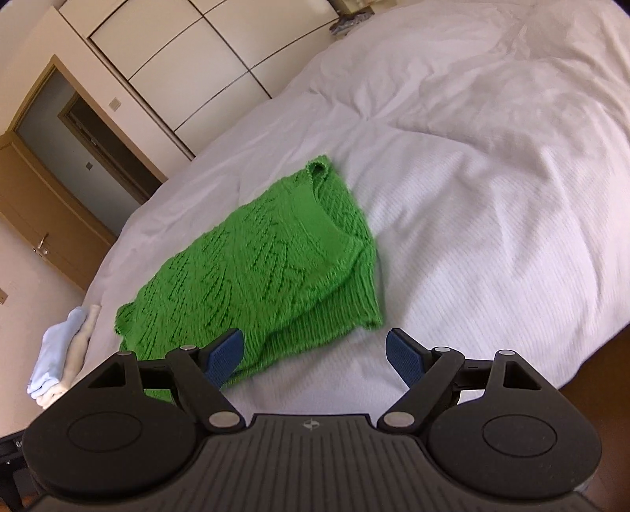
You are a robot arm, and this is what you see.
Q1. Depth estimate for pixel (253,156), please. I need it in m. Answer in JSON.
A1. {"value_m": 0.699}

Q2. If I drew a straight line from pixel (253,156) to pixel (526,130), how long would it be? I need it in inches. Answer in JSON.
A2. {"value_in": 24.7}

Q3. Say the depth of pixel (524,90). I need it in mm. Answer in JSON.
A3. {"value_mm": 237}

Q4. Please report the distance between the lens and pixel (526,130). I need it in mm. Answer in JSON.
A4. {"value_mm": 205}

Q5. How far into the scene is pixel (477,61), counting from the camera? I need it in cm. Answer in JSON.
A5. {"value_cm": 38.0}

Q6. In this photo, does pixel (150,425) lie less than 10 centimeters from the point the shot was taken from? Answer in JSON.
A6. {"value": true}

